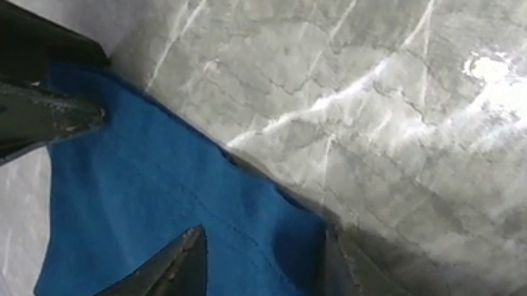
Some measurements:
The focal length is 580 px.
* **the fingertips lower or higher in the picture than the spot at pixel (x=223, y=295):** higher
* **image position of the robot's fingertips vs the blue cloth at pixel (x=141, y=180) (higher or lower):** lower
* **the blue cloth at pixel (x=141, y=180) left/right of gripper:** left
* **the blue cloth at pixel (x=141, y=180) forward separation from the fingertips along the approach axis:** 0.05 meters
